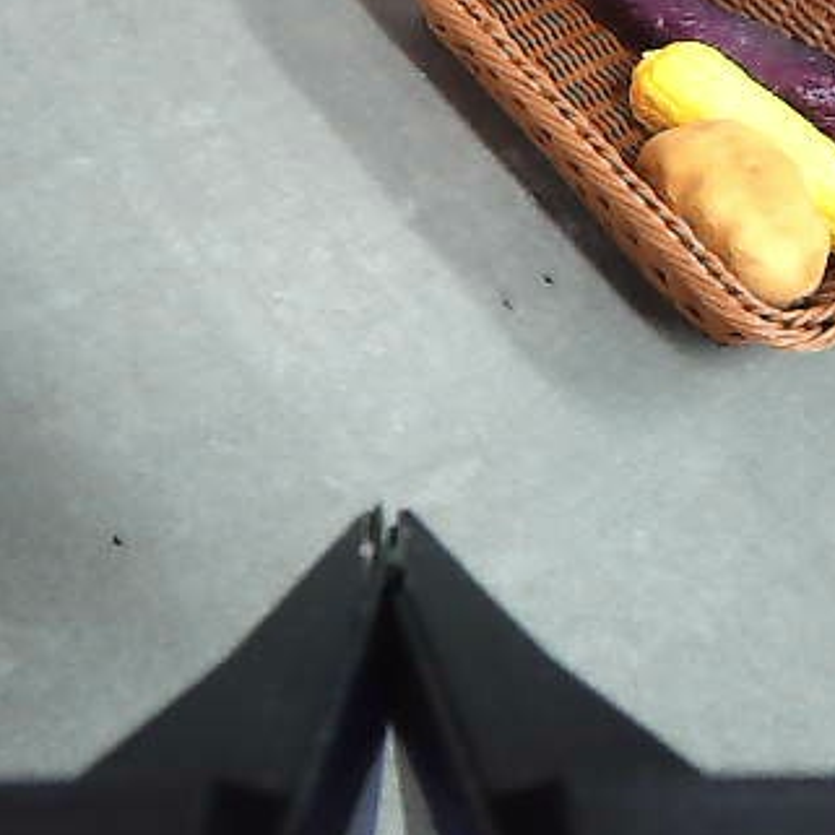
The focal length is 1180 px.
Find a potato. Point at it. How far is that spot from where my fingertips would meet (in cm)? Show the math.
Where the fingertips would meet: pixel (386, 550), depth: about 13.3 cm
Potato: pixel (727, 180), depth: about 48.1 cm
Ahead = object depth - fingertip depth = 48.1 - 13.3 = 34.8 cm
Right of the fingertips: about 13.8 cm
Down from the fingertips: about -8.0 cm
Total distance = sqrt(ahead^2 + right^2 + down^2) = sqrt(34.8^2 + 13.8^2 + (-8.0)^2) = 38.3 cm
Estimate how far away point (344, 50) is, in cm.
57.2
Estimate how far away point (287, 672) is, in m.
0.092
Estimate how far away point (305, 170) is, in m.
0.527
